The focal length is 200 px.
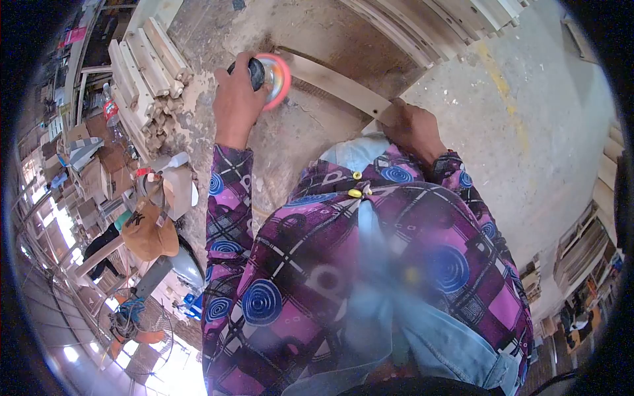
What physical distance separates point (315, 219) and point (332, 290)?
0.064 metres

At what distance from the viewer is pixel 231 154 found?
0.803ft

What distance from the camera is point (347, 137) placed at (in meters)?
0.378

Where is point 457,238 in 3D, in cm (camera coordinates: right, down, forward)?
(11.3, 3.1, 13.9)

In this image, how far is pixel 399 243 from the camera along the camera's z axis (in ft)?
0.480

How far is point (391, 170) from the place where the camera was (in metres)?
0.283

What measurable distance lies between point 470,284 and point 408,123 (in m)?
0.263

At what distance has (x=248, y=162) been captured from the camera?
11.08 inches

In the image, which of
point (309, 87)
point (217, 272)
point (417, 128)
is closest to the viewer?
point (217, 272)

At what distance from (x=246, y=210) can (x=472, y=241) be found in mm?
294

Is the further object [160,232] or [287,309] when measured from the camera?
[160,232]

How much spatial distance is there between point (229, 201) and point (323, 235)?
167 millimetres

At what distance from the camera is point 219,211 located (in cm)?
26.5

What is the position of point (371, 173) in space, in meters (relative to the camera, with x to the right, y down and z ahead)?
(0.071, -0.041, 0.281)

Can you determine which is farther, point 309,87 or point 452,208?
point 309,87

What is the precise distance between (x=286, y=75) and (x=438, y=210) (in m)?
0.330

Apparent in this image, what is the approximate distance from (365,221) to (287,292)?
86 mm

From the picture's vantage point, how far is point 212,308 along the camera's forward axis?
20.2 cm

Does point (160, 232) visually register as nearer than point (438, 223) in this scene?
No

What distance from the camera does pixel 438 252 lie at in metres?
0.135

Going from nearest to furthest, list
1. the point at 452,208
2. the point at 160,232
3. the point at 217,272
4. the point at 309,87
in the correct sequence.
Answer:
the point at 452,208 → the point at 217,272 → the point at 309,87 → the point at 160,232

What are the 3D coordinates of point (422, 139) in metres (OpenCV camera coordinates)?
(0.161, -0.099, 0.283)

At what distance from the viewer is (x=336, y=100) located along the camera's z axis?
1.136ft
